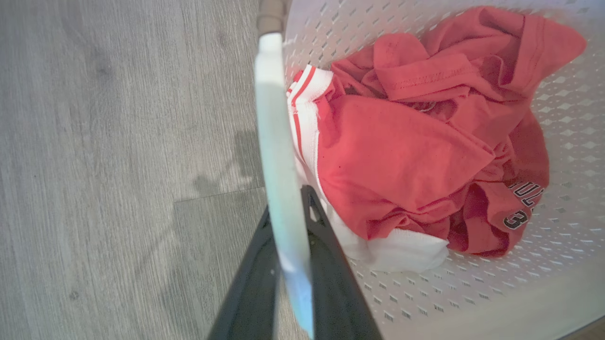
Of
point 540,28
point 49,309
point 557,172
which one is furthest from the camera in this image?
point 49,309

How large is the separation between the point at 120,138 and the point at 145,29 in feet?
0.434

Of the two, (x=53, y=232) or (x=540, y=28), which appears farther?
(x=53, y=232)

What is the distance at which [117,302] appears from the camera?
0.245 m

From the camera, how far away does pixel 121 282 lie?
246 mm

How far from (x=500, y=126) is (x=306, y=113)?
0.500 feet

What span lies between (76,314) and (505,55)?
47.6cm

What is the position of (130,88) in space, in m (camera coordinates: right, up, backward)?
(-0.196, 0.086, -0.260)

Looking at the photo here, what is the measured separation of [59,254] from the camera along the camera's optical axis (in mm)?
241

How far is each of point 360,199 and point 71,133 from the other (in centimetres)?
31.7

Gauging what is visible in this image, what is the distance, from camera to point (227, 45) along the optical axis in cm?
27.8

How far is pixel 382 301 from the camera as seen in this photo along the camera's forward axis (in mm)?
164

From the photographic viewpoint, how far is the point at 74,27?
0.843ft

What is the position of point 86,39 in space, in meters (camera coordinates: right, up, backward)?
(-0.252, 0.144, -0.258)

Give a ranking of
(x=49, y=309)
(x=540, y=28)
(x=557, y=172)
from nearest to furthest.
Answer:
(x=540, y=28)
(x=557, y=172)
(x=49, y=309)

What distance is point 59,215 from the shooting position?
243 millimetres

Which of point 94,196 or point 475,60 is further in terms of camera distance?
point 94,196

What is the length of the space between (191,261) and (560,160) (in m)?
0.385

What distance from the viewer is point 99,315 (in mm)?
242

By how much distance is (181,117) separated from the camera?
265mm

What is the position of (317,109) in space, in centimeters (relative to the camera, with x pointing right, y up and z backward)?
(1.2, 4.0, -17.5)

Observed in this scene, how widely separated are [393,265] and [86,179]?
0.326 meters

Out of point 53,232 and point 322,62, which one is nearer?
point 322,62
